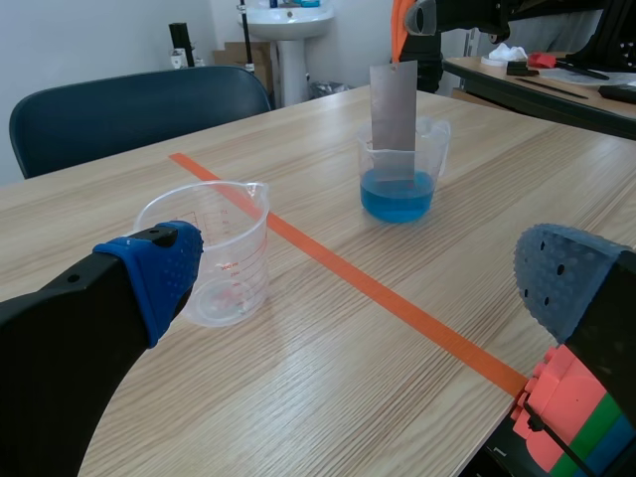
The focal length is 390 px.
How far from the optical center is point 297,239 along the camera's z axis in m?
0.39

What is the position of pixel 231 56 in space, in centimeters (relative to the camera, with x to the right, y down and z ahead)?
(-36.9, -77.4, 158.5)

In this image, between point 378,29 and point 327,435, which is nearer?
point 327,435

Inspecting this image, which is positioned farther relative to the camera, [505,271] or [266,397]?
[505,271]

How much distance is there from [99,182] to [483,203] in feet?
1.59

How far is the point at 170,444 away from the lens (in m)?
0.23

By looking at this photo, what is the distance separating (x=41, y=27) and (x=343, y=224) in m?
1.35

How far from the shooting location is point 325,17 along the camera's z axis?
5.317 feet

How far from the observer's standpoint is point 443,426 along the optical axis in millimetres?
233

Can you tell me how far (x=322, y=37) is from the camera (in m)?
1.73

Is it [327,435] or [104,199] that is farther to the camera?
[104,199]

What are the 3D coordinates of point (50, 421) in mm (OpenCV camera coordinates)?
(-44, 29, 63)

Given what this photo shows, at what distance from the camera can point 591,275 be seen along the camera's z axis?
8.0cm

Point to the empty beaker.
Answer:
[214,253]

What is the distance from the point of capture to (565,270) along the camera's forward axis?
8.8 cm

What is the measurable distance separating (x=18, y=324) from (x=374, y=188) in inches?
14.33

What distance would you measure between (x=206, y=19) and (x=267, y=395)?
161.9cm

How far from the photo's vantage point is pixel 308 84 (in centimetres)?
177.0
